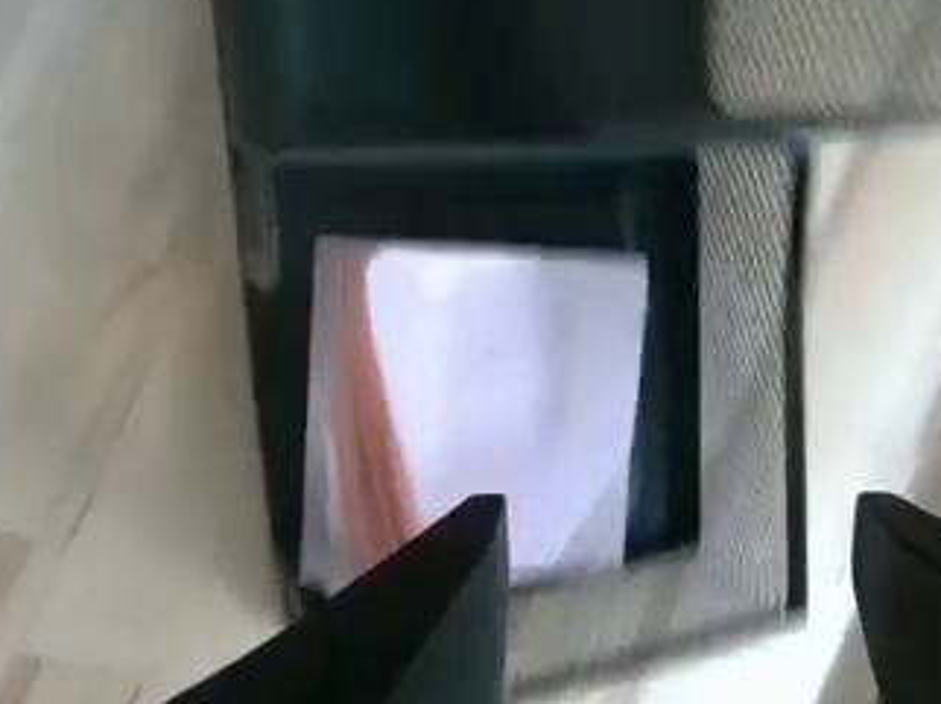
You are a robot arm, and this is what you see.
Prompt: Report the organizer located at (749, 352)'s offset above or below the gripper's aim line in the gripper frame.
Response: down by 2.7 cm

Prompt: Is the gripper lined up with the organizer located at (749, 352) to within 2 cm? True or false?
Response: false

